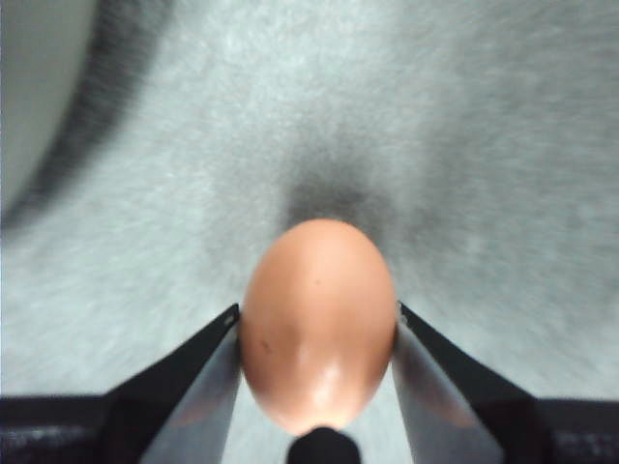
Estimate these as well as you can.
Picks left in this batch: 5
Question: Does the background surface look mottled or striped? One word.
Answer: Mottled

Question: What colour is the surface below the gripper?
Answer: The surface is grey.

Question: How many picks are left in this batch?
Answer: There are 5 picks left in this batch.

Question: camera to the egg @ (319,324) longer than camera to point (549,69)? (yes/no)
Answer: no

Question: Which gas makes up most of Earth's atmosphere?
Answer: Nitrogen makes up most of Earth's atmosphere.

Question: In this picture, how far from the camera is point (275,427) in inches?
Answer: 6.2 inches

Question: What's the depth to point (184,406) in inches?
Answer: 3.3 inches

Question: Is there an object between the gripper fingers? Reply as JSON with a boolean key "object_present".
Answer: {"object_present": true}

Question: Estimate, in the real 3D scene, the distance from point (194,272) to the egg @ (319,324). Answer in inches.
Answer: 2.9 inches

